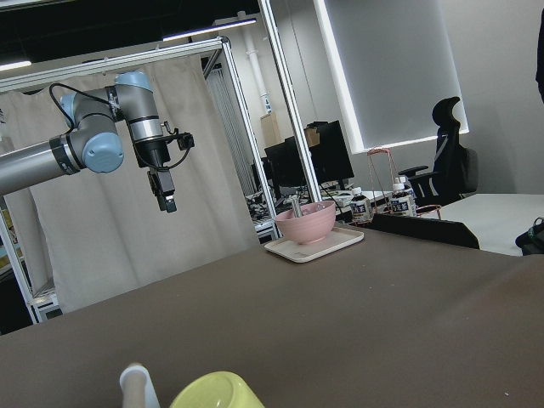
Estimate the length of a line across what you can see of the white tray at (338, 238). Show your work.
True span ≈ 25.4 cm
Edge pixels: (276, 253), (363, 235)
Apparent span = √((363 − 276)² + (253 − 235)²) = 89 px
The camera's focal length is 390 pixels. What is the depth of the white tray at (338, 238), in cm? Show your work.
Depth = focal length × true span / apparent span = 390 × 25.4 / 89 = 111.3 cm
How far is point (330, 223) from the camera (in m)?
1.19
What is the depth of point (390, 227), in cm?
107.8
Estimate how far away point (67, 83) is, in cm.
178.4
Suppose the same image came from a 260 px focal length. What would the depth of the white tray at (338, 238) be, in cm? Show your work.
Depth = focal length × true span / apparent span = 260 × 25.4 / 89 = 74.2 cm
